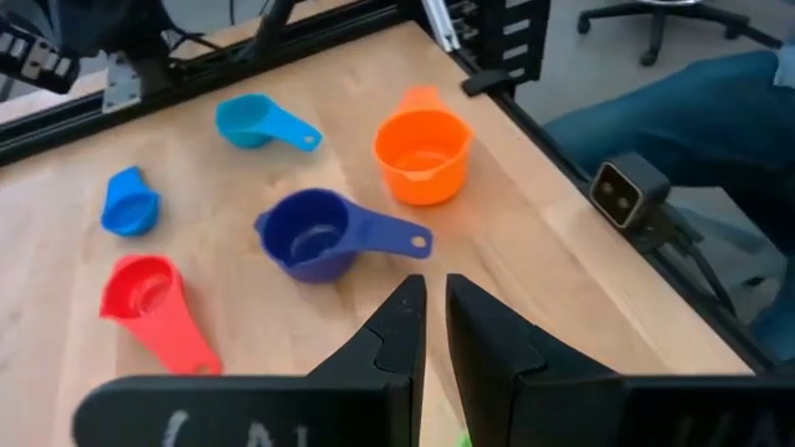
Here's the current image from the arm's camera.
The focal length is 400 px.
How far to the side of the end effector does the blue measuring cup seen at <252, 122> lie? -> The lateral move that lines the hand up with the blue measuring cup seen at <252, 122> is 18.0 cm to the left.
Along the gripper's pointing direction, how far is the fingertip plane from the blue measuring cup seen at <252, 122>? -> Along where the gripper points, the separation between its tips and the blue measuring cup seen at <252, 122> is 37.4 cm.
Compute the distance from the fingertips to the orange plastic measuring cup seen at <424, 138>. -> The straight-line distance between the gripper tips and the orange plastic measuring cup seen at <424, 138> is 30.5 cm.
